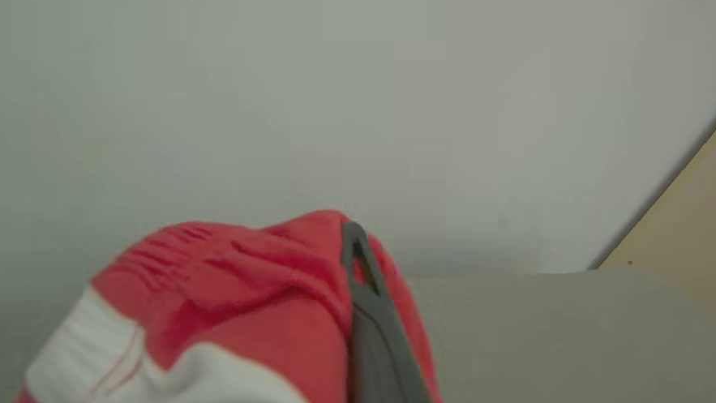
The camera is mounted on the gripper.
**Question:** What's the z-distance of pixel (297,10) from the camera (centimetres)?
**Answer:** Approximately 35.0 cm

**Question:** Can you tell how far pixel (252,75) is from the camera (centimetres)?
**Answer:** Approximately 36.9 cm

**Question:** How far back from the lens is pixel (311,10) (centimetres)?
**Answer:** Approximately 35.4 cm

**Question:** Need depth of pixel (32,36) from the camera. Measure in centimetres.
**Answer:** Approximately 29.2 cm

**Question:** Guess how far pixel (177,70) is from the lens. Measure in centimetres.
**Answer:** Approximately 34.2 cm

**Question:** Need the closer of pixel (320,73) and pixel (86,26) to the camera.
**Answer:** Pixel (86,26)

